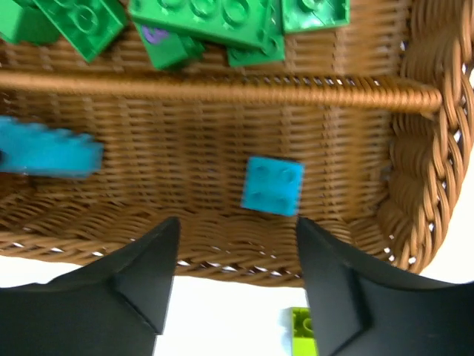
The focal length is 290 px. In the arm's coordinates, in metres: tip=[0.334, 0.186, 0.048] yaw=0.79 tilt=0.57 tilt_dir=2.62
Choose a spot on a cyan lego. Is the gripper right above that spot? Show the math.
Cyan lego: pixel (274, 181)
Where the gripper would land: (246, 199)
Gap right in the picture ≈ 0.016 m
Gap up in the picture ≈ 0.012 m
Picture right, in the arm's axes = (cos(yaw), sin(yaw)) = (cos(0.79), sin(0.79)) = (0.704, 0.710)
Picture up, in the arm's axes = (-sin(yaw), cos(yaw)) = (-0.710, 0.704)
Move = gap right × picture right + gap up × picture up = 0.016 × (0.704, 0.710) + 0.012 × (-0.710, 0.704) = (0.003, 0.020) m
Target = tip + move = (0.334, 0.186) + (0.003, 0.020) = (0.337, 0.206) m
Length of the move = √(0.003² + 0.020²) = 0.02022 m
Lined up (within 0.02 m)? 0.02022 ≥ 0.02, so no
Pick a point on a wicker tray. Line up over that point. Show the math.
Wicker tray: pixel (367, 103)
Where the gripper would land: (246, 199)
Gap right in the picture ≈ 0.057 m
Gap up in the picture ≈ 0.059 m
Picture right, in the arm's axes = (cos(yaw), sin(yaw)) = (cos(0.79), sin(0.79)) = (0.704, 0.710)
Picture up, in the arm's axes = (-sin(yaw), cos(yaw)) = (-0.710, 0.704)
Move = gap right × picture right + gap up × picture up = 0.057 × (0.704, 0.710) + 0.059 × (-0.710, 0.704) = (-0.002, 0.082) m
Target = tip + move = (0.334, 0.186) + (-0.002, 0.082) = (0.332, 0.268) m
Length of the move = √((-0.002)² + 0.082²) = 0.082 m
Lined up before the move (within 0.02 m)? 0.082 ≥ 0.02, so no
